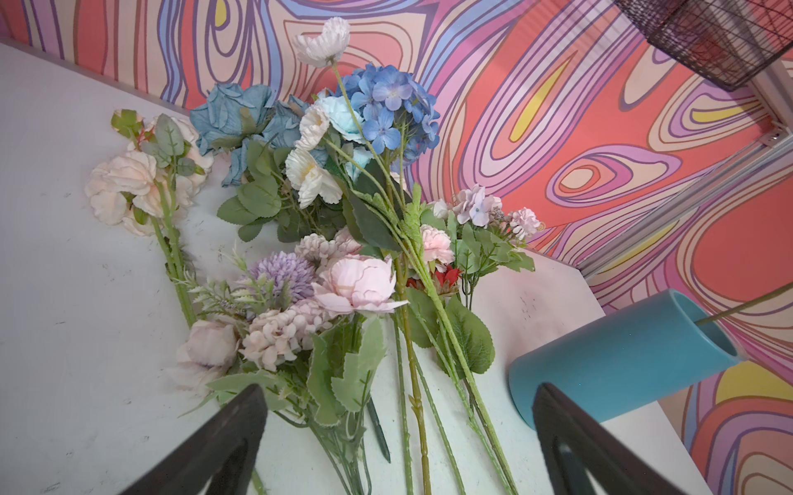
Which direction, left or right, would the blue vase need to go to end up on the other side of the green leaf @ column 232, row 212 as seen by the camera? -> left
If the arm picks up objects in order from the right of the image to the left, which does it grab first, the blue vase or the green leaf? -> the blue vase
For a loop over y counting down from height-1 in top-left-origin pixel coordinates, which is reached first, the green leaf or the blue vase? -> the blue vase
